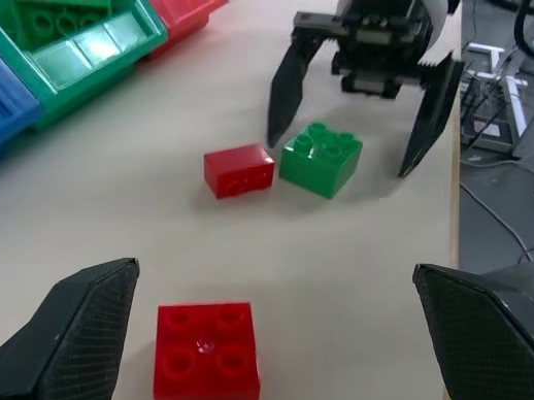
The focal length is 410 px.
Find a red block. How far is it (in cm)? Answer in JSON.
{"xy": [204, 375], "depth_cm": 11.9}
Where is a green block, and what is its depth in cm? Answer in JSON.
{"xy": [320, 159], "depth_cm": 20.1}
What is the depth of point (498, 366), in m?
0.070
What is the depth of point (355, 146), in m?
0.208
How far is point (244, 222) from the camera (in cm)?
18.9
